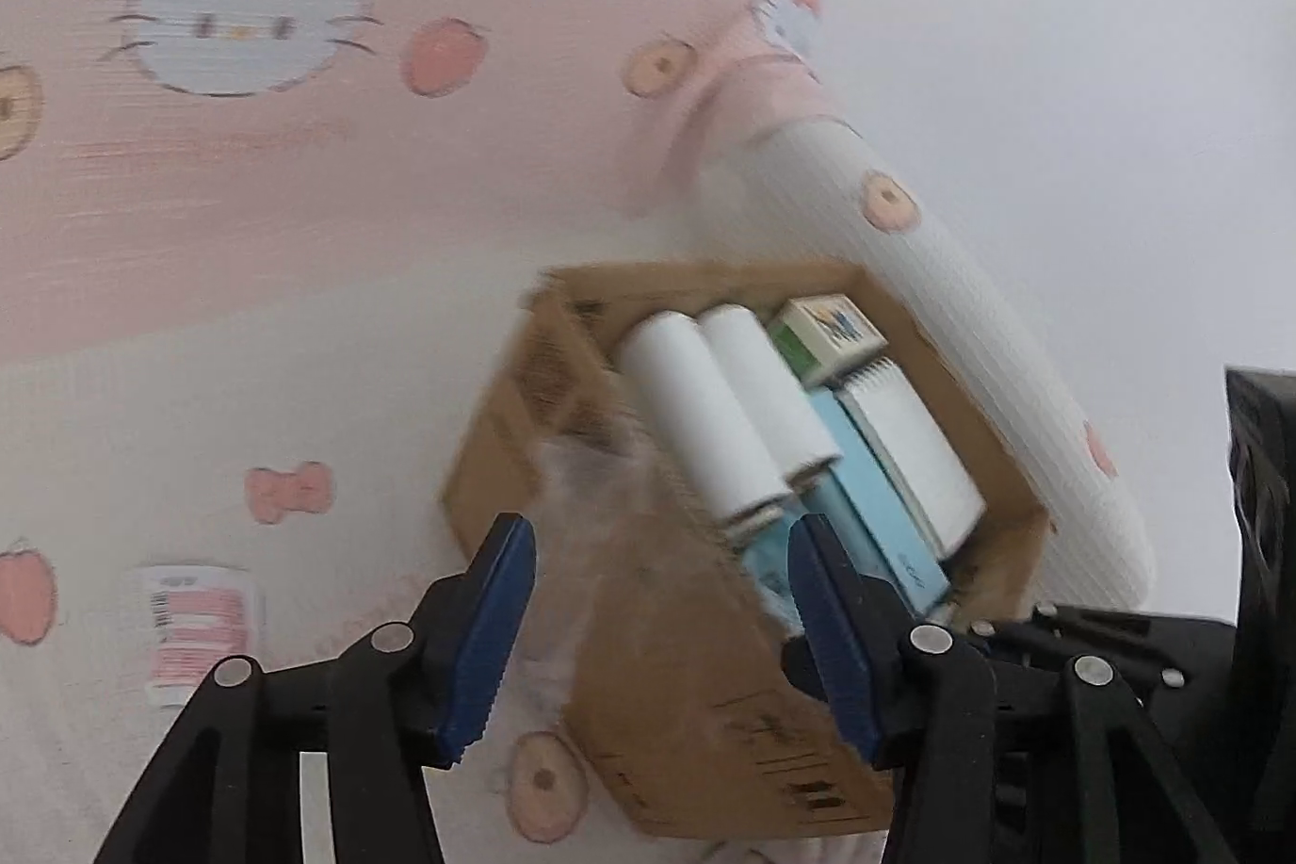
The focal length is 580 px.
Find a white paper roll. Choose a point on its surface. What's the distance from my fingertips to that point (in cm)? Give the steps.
Where the fingertips would meet: pixel (671, 531), depth ≈ 13.1 cm
White paper roll: pixel (757, 374), depth ≈ 29.9 cm
Ahead = object depth − fingertip depth = 29.9 − 13.1 = 16.8 cm
Right of the fingertips ≈ 4.4 cm
Down from the fingertips ≈ -3.8 cm
Straight-line distance = √(ahead² + right² + down²) = √(16.8² + 4.4² + (-3.8)²) = 17.8 cm
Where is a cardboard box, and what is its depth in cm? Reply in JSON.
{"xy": [684, 714], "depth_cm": 20.8}
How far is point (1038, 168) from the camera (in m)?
0.450
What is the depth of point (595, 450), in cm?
20.9
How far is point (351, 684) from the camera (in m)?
0.060
